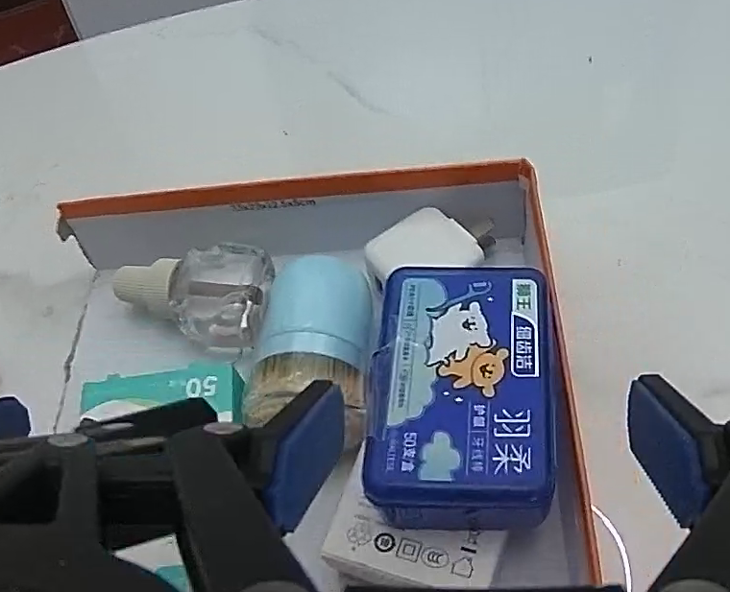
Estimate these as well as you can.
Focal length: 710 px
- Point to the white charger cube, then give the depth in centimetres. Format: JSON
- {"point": [427, 245], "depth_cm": 30.1}
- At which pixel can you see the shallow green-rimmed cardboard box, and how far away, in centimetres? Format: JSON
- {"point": null, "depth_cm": null}
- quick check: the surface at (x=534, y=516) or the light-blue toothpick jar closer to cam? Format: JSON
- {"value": "surface at (x=534, y=516)"}
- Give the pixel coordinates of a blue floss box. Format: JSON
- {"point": [466, 393]}
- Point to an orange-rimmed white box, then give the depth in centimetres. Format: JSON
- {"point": [298, 184], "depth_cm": 31.5}
